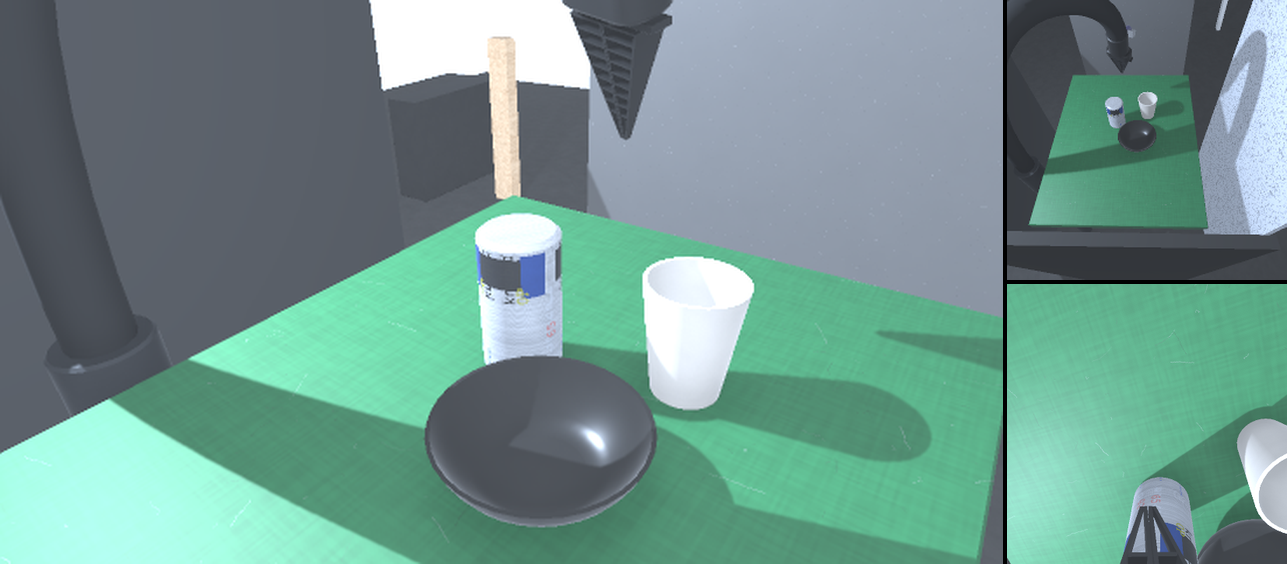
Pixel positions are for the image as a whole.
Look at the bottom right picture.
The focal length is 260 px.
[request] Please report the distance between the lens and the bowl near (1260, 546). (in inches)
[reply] 12.8 in
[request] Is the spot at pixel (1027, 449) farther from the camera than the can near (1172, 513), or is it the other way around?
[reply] the spot at pixel (1027, 449)
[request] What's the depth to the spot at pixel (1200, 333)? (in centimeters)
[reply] 25.2 cm
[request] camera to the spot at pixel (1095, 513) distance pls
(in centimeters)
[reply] 33.2 cm
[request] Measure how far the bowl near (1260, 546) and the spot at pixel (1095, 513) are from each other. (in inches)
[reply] 8.2 in
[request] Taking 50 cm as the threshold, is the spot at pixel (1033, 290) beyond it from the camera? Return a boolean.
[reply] false
